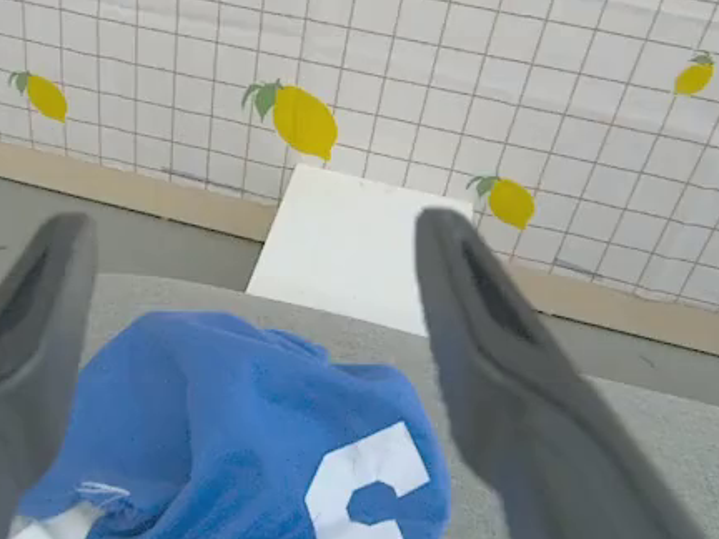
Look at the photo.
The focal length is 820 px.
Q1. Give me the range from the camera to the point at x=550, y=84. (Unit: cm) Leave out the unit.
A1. 88.9

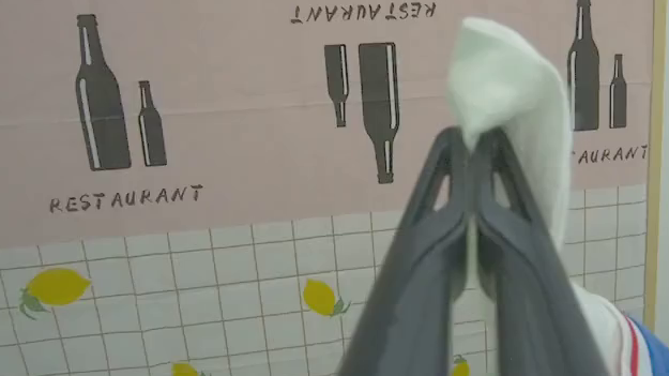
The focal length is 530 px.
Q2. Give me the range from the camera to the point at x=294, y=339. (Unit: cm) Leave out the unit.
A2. 75.5

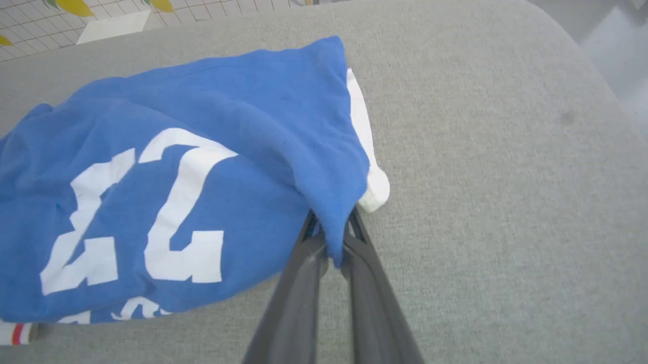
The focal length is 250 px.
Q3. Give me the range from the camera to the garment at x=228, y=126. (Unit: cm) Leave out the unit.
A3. 18.4

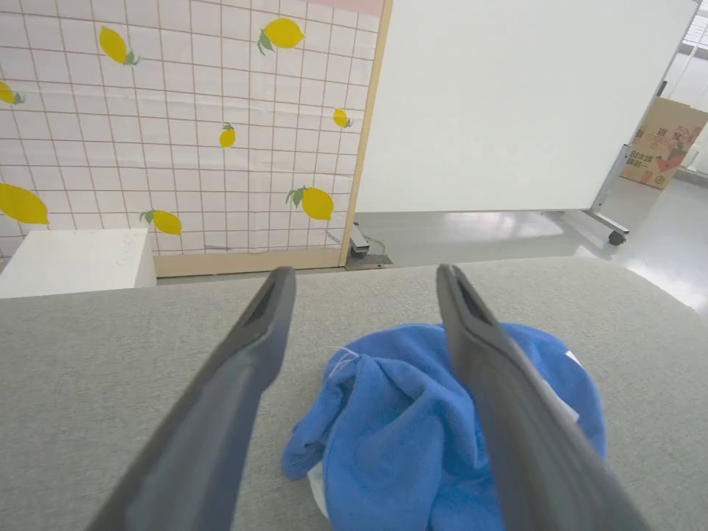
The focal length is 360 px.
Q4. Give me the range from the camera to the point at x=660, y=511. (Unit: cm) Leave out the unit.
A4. 23.2

